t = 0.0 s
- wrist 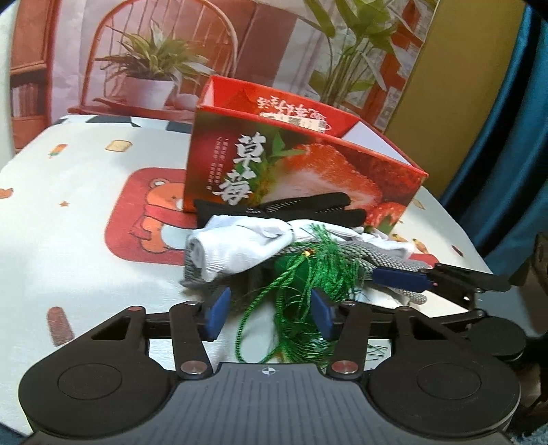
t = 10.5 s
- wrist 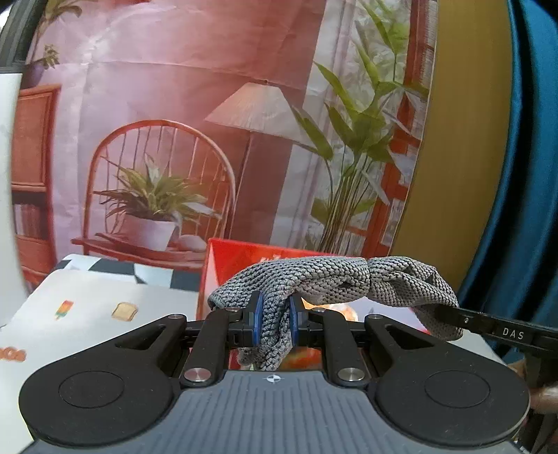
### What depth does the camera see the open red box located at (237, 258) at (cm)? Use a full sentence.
From the look of it, the open red box located at (237, 258) is 44.6 cm from the camera.

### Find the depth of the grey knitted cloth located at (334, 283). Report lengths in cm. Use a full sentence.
The camera sees the grey knitted cloth located at (334, 283) at a depth of 15.8 cm.

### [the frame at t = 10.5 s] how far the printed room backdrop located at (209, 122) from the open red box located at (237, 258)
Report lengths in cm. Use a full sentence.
Taking depth into account, the printed room backdrop located at (209, 122) and the open red box located at (237, 258) are 34.2 cm apart.

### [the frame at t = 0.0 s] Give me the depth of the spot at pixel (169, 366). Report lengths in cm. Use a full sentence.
The distance between the lens and the spot at pixel (169, 366) is 15.9 cm.

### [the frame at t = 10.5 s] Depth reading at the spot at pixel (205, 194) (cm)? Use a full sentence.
The distance from the camera to the spot at pixel (205, 194) is 63.1 cm.

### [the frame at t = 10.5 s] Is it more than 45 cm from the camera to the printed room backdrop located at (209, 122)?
yes

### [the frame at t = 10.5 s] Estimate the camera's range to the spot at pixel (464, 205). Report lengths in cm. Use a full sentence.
Along the camera's viewing axis, the spot at pixel (464, 205) is 65.1 cm out.

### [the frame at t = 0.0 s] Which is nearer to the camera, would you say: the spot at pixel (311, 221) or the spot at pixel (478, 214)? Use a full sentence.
Of the spot at pixel (478, 214) and the spot at pixel (311, 221), the one nearer the lens is the spot at pixel (311, 221).

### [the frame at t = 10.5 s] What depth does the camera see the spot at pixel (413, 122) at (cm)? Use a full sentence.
The estimated depth of the spot at pixel (413, 122) from the camera is 64.5 cm.

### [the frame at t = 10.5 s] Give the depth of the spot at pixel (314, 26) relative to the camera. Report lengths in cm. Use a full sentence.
Looking through the camera, the spot at pixel (314, 26) is about 50.7 cm away.

